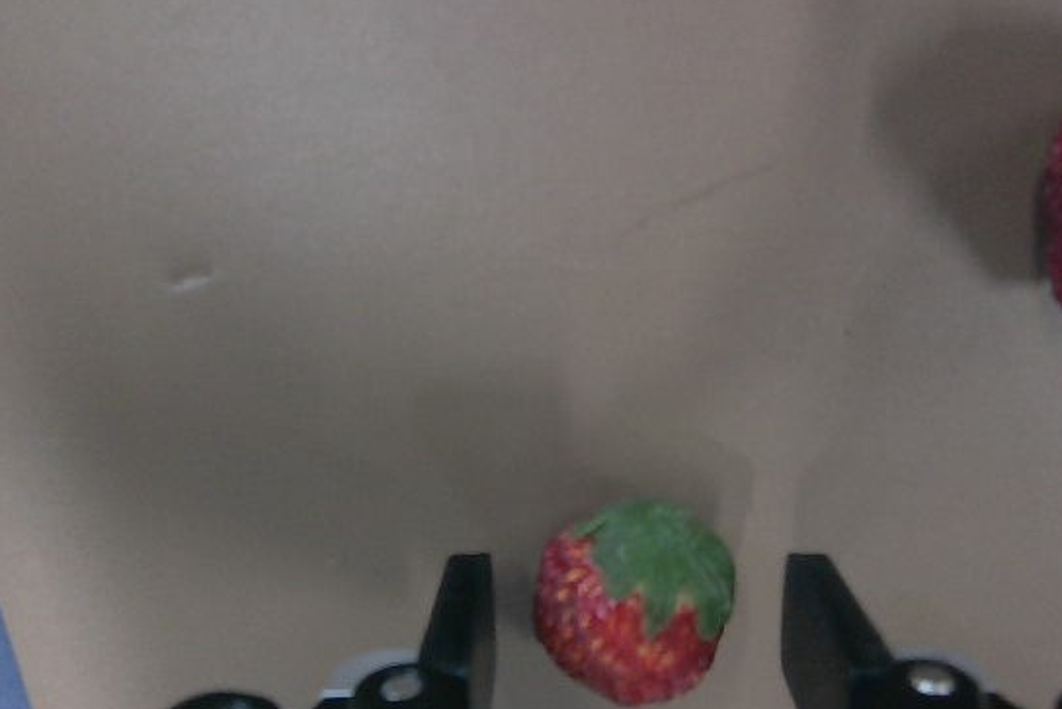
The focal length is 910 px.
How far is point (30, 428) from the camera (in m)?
0.15
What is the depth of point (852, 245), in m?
0.14
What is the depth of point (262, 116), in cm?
13.2
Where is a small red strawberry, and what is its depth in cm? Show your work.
Location: (633, 581)
Edges: (596, 690), (666, 504)
Size in the image = sqrt((666 - 596)^2 + (690 - 504)^2) = 199 px
Physical size: about 3.1 cm
Distance from the camera = focal length * physical size / size in the image = 910 * 3.1 / 199 = 14.2 cm
